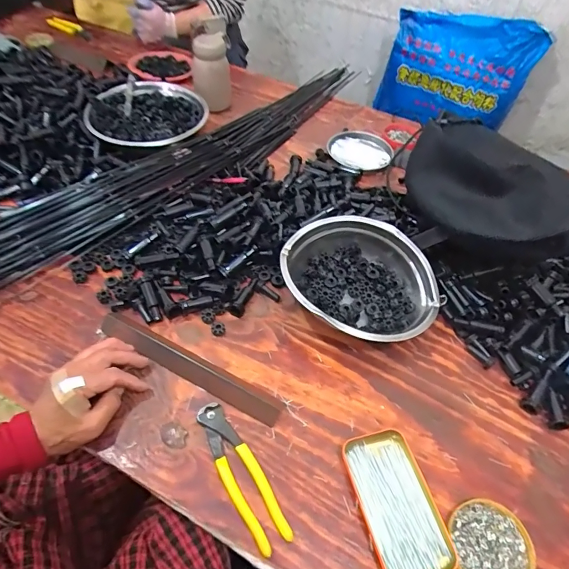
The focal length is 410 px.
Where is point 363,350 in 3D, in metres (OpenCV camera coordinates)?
(0.109, 0.091, 0.561)

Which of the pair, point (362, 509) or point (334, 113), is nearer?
point (362, 509)

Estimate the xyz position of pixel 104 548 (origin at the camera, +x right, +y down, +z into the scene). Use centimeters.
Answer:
(-25.0, 36.7, 56.1)

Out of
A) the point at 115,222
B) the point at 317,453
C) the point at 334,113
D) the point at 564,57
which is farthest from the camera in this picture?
the point at 564,57

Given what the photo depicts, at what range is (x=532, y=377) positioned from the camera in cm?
53.0

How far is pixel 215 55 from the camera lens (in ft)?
2.964

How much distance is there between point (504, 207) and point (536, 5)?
1.403 metres

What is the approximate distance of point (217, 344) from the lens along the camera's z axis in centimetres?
55.1

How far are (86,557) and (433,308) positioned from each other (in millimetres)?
582

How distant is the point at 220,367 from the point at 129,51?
1.080 m

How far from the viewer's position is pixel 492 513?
1.430ft

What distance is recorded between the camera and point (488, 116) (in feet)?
5.029

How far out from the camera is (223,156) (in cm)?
75.2

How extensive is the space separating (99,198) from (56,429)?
38.4 cm

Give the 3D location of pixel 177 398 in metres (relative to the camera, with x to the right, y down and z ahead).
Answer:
(-0.132, 0.142, 0.502)

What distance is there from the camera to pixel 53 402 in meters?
0.444

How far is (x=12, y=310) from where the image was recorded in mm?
573

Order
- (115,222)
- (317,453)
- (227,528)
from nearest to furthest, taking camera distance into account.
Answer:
(227,528), (317,453), (115,222)

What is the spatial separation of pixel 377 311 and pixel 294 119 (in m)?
0.566

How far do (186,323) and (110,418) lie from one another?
6.18 inches

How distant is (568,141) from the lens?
1.698 m

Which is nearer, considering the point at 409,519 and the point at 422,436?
the point at 409,519

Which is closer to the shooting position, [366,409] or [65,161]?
[366,409]
